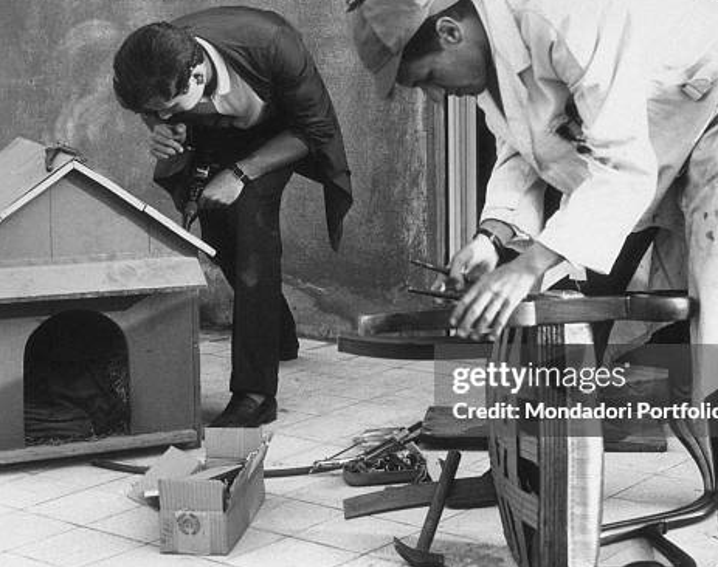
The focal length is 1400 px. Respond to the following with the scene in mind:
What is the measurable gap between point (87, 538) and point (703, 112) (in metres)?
2.03

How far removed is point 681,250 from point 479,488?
98 cm

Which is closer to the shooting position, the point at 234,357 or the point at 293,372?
the point at 234,357

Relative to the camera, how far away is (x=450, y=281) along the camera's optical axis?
3312mm

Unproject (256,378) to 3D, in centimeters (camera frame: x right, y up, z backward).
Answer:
(-38, -35, -515)

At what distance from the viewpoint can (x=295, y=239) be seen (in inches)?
267

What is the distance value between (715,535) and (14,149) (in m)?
2.95

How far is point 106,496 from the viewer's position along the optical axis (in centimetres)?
432

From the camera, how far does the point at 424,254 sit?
251 inches

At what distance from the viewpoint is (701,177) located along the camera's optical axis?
3.30m

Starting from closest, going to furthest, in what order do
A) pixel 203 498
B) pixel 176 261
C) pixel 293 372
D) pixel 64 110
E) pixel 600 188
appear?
pixel 600 188 → pixel 203 498 → pixel 176 261 → pixel 293 372 → pixel 64 110

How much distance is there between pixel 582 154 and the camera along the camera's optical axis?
121 inches

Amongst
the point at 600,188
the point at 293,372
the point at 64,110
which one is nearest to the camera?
the point at 600,188

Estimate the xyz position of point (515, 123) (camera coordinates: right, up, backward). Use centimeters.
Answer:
(37, 38, -328)

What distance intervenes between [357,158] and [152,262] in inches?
81.5

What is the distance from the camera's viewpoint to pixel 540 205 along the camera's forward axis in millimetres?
3546

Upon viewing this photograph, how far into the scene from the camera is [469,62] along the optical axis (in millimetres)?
3163

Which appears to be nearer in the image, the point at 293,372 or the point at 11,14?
the point at 293,372

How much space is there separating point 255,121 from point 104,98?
8.52 ft

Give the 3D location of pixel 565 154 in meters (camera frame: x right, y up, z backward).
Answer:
(0.48, 0.30, -3.27)

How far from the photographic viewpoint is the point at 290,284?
6850mm

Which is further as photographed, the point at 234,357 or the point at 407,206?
the point at 407,206

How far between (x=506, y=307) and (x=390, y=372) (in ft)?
10.6
